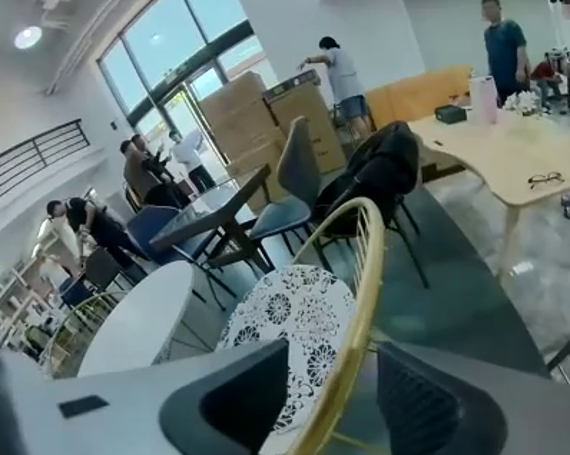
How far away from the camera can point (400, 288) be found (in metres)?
0.89

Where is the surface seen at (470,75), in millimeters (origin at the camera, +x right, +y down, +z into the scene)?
(2666, -2456, 2176)

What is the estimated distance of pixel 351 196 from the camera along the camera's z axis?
0.61 meters

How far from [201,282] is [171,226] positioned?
952mm

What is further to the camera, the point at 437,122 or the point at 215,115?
the point at 215,115

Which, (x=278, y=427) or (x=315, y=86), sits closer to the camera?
(x=278, y=427)

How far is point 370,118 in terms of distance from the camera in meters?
3.17

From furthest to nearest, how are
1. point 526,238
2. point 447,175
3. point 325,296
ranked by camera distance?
point 447,175 → point 526,238 → point 325,296

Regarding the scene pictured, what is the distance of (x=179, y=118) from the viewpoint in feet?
14.04

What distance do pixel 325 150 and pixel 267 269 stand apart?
6.186 feet

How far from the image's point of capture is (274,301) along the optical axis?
1.778 feet

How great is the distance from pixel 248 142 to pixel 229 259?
6.145 ft

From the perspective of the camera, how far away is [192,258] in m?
1.37

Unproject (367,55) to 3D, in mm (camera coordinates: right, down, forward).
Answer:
(1107, -2672, 2679)

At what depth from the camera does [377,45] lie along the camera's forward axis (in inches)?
100.46

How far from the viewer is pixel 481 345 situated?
0.49 meters

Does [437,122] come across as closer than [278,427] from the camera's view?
No

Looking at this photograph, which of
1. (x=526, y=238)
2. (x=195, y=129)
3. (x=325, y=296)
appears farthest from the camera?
(x=195, y=129)

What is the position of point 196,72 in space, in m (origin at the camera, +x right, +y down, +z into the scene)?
(-1.770, -2.884, 3.659)

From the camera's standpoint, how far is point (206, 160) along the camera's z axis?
472.2 cm

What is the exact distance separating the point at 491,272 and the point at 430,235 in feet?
1.33

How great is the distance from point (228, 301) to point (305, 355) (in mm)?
1304

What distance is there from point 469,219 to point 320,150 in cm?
186.0
